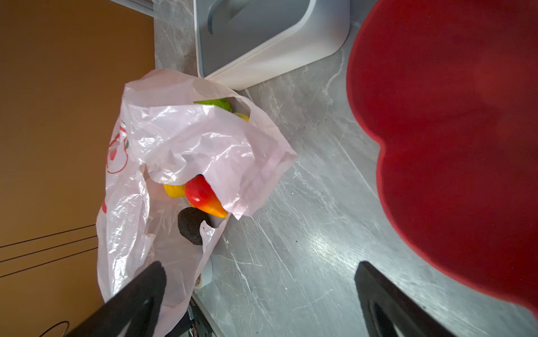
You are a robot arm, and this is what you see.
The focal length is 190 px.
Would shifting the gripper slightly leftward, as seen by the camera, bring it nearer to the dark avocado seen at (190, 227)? yes
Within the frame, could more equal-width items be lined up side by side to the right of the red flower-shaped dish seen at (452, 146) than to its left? no
